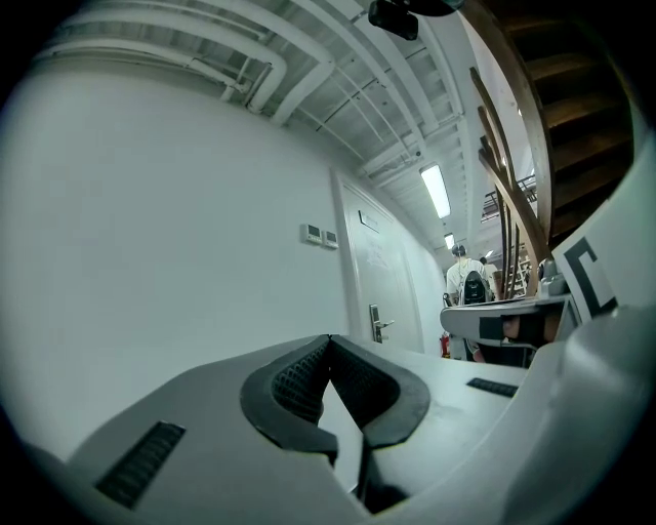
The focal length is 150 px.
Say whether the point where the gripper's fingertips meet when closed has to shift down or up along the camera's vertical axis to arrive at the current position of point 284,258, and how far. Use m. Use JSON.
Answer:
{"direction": "up", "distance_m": 0.065}

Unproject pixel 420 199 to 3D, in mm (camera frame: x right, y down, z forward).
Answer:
(1548, -1050, 2263)

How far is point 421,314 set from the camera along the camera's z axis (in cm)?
170.7

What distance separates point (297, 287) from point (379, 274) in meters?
0.738

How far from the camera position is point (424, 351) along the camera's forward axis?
1.541 m

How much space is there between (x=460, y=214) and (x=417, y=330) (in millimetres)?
2932

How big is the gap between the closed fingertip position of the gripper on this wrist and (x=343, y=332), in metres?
0.638

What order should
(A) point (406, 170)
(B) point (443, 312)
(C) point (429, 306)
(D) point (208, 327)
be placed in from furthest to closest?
1. (C) point (429, 306)
2. (A) point (406, 170)
3. (D) point (208, 327)
4. (B) point (443, 312)

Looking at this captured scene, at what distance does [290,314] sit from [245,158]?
678 mm

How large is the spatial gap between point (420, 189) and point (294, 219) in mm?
2275

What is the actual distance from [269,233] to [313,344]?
0.529m

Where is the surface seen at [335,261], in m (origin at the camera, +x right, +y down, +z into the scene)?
(0.037, 0.000, 0.785)

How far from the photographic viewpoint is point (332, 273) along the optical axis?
74.4cm

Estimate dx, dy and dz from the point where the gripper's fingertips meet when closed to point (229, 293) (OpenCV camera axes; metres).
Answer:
(-0.296, 0.039, 0.288)

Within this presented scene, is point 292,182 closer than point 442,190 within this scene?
Yes

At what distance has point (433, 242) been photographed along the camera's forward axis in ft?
12.956

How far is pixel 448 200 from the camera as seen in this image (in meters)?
1.732

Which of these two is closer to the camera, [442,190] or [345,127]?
[345,127]

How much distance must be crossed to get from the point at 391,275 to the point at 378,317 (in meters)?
0.455

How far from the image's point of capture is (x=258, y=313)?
44.3cm

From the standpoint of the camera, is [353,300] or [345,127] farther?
[345,127]

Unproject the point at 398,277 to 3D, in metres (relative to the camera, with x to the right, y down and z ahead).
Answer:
(0.665, 0.148, 1.394)

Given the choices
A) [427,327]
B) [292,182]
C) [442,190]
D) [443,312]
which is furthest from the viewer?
[427,327]

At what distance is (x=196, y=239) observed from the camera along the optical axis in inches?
14.39

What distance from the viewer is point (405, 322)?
125.0 centimetres

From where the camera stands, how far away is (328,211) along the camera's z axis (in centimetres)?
87.0

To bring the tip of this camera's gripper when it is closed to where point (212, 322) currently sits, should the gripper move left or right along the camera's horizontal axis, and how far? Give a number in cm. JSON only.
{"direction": "left", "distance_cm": 31.9}
